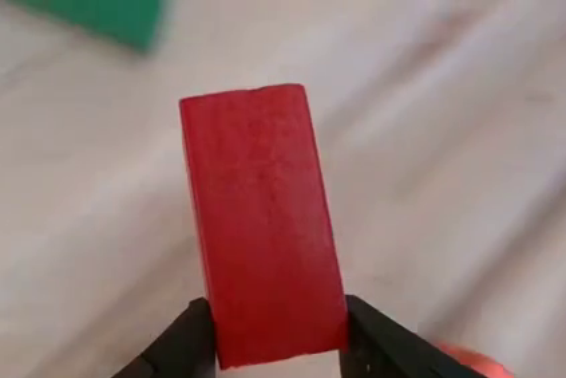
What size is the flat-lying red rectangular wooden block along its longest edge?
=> ~6 centimetres
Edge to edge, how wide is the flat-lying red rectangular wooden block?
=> ~3 centimetres
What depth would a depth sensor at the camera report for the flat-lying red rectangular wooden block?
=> ~10 centimetres
